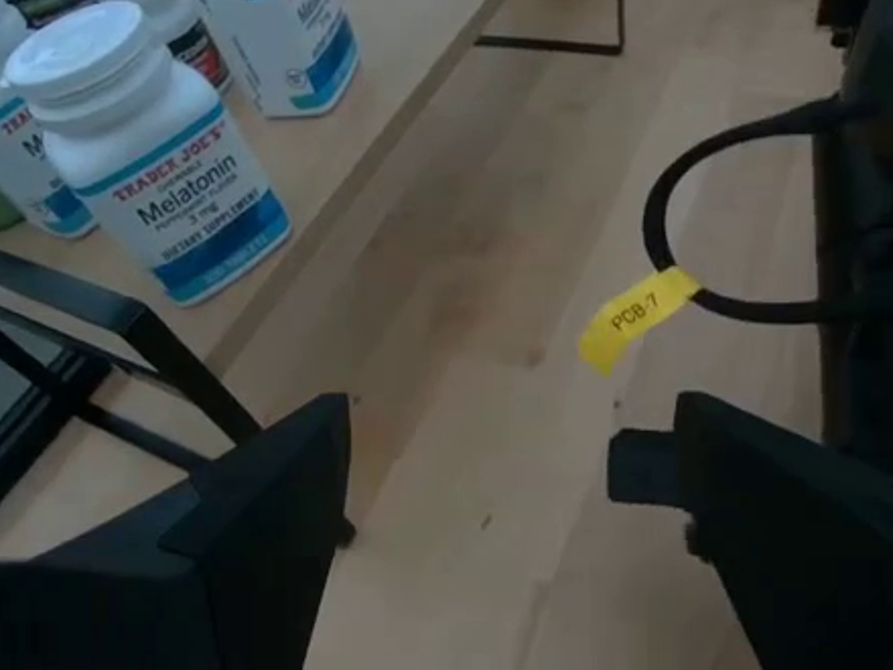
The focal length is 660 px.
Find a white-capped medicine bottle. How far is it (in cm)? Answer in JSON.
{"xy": [149, 151], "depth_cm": 17.1}
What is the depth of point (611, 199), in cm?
41.4
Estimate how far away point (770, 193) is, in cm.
39.0
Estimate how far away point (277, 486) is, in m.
0.074
